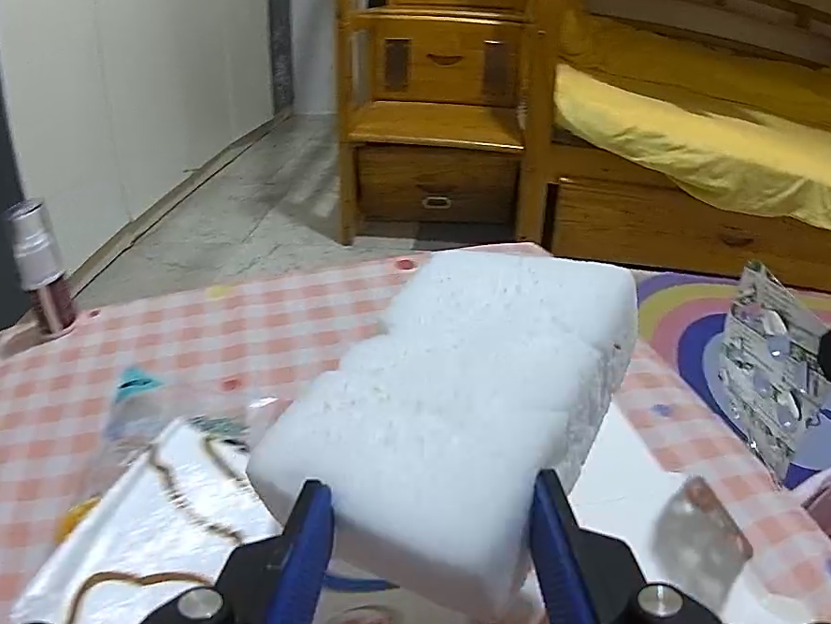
Not the length, the width: how wide is the foam block at x=478, y=399?

about 6.7 cm

I'd like the distance from the camera to the foam block at x=478, y=399.

about 12.8 cm

